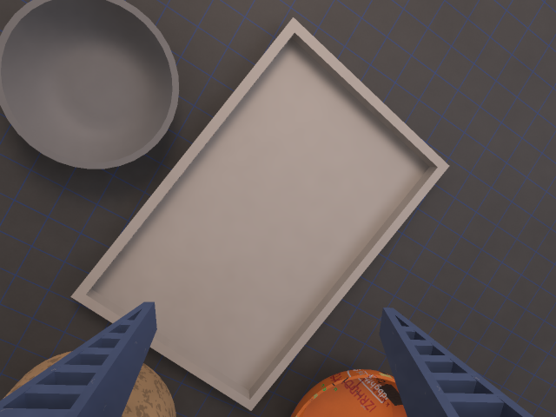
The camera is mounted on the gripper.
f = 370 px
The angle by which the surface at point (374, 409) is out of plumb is 90°.
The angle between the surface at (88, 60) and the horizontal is 0°.
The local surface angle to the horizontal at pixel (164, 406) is 89°.
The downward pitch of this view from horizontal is 78°.
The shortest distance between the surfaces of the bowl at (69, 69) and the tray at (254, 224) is 1.5 cm.
